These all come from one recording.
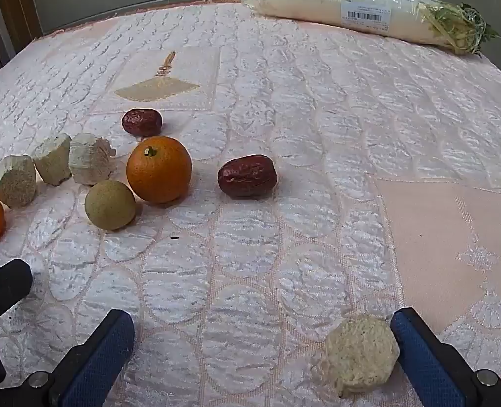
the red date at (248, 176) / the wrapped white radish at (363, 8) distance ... 30.0cm.
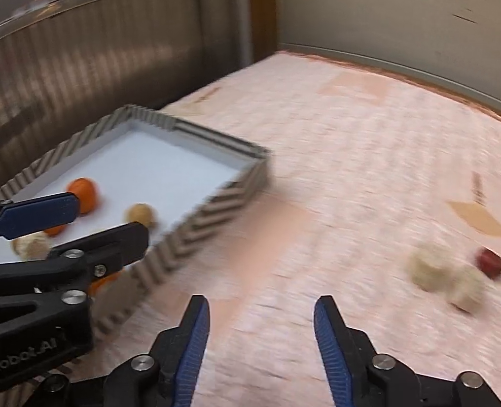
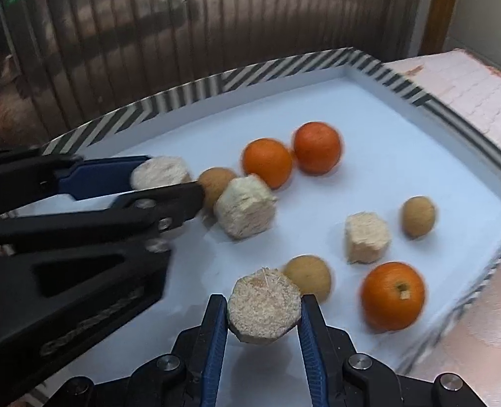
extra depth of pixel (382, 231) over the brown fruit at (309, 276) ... 2.1cm.
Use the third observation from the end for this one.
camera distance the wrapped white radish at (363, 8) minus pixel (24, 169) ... 14.6cm.
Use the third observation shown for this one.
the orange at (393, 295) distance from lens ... 11.5cm.
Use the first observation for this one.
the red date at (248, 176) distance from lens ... 14.2cm.
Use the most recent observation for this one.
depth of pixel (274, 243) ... 16.5cm.
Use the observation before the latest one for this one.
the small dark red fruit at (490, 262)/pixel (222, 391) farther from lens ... The small dark red fruit at (490, 262).
